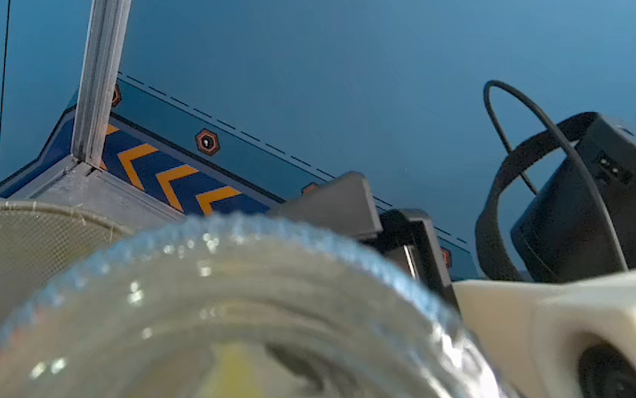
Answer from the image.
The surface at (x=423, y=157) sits 30 inches from the camera.
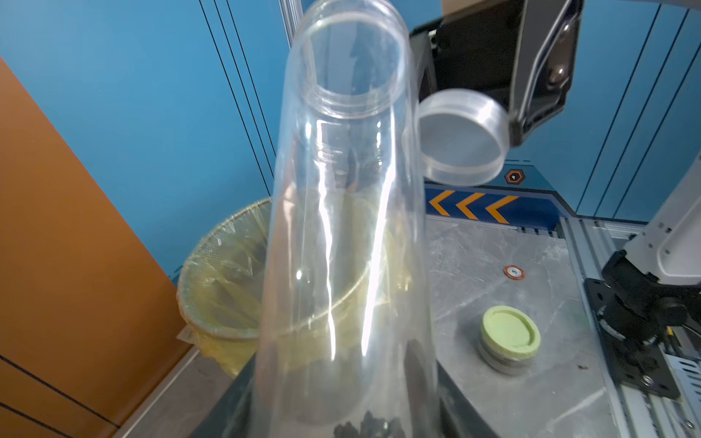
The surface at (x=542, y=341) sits 17 inches from the camera.
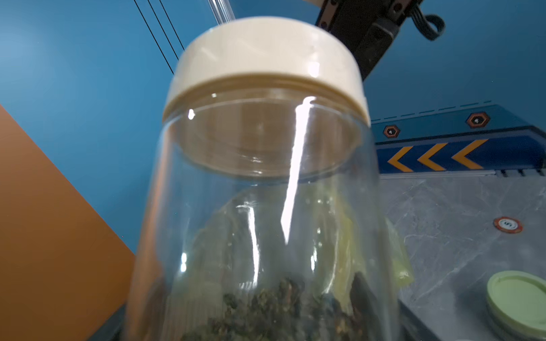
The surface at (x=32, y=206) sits 14 inches from the camera.
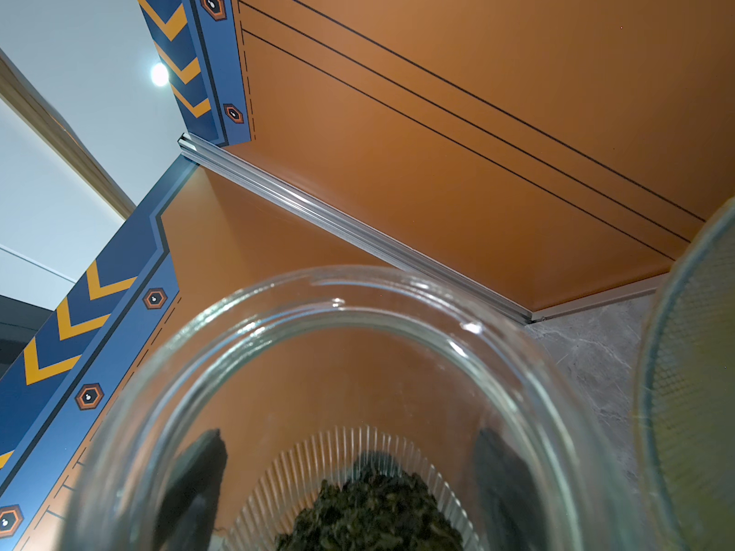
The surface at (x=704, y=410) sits 7 inches from the camera.
